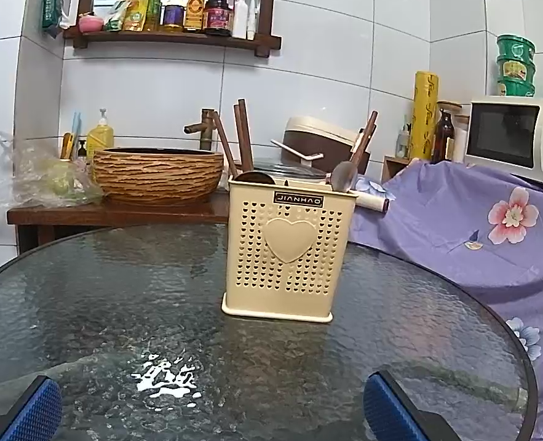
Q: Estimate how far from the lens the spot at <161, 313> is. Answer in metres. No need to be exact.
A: 0.42m
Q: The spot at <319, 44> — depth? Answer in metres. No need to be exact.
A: 1.38m
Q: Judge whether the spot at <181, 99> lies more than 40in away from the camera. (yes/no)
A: yes
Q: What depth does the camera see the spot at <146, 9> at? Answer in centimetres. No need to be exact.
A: 112cm
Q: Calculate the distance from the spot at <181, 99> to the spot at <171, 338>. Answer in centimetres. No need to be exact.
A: 112cm
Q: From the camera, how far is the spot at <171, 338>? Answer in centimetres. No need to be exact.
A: 37cm
